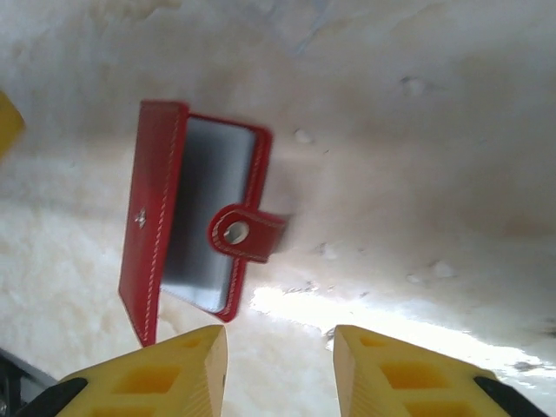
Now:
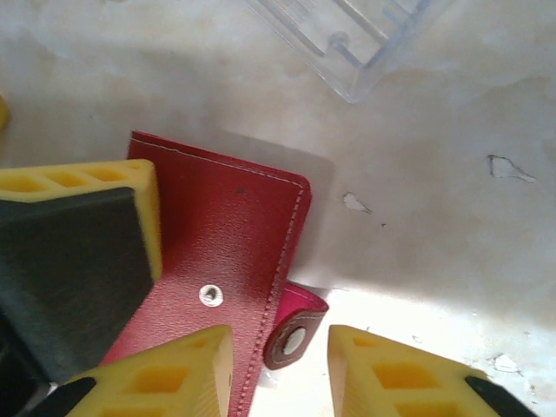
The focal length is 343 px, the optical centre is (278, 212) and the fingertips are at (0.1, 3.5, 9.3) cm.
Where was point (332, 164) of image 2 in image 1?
[284, 108]
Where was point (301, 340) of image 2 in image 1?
[247, 233]
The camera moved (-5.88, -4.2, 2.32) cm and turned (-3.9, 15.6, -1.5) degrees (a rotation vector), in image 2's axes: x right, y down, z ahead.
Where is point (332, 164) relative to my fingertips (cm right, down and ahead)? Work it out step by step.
Match in image 1: (284, 108)
Lens distortion: small
Without the rotation = (284, 108) rotated by (3.9, -15.6, 1.5) degrees = (191, 77)
Parallax in x = 191 − 332 = -141 px
Pixels from centre = 191 − 278 = -87 px
Depth = (focal length × move right − pixels from centre × move ahead) / parallax = (343 × (-5.88) − (-87) × 2.32) / (-141) = (-2016.84 − (-201.84)) / (-141) = -1815 / (-141) = 12.9 cm
Right of the camera = (x − centre x) × depth / focal length = (332 − 278) × 12.9 / 343 = 2.0 cm
Down from the camera = (y − centre y) × depth / focal length = (164 − 212) × 12.9 / 343 = -1.8 cm
From the fingertips = (right, down, depth) − fingertips = (2.0, -1.8, 12.9) − (0.1, 3.5, 9.3) = (1.9, -5.3, 3.6) cm
Between the fingers? no
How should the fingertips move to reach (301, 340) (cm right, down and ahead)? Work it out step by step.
Match in image 1: (247, 233)
Lens distortion: small
Without the rotation = (247, 233) rotated by (3.9, -15.6, 1.5) degrees = (148, 208)
Parallax in x = 148 − 301 = -153 px
Pixels from centre = 148 − 278 = -130 px
Depth = (focal length × move right − pixels from centre × move ahead) / parallax = (343 × (-5.88) − (-130) × 2.32) / (-153) = (-2016.84 − (-301.6)) / (-153) = -1715.24 / (-153) = 11.2 cm
Right of the camera = (x − centre x) × depth / focal length = (301 − 278) × 11.2 / 343 = 0.8 cm
Down from the camera = (y − centre y) × depth / focal length = (340 − 212) × 11.2 / 343 = 4.2 cm
From the fingertips = (right, down, depth) − fingertips = (0.8, 4.2, 11.2) − (0.1, 3.5, 9.3) = (0.7, 0.7, 1.9) cm
Between the fingers? maybe
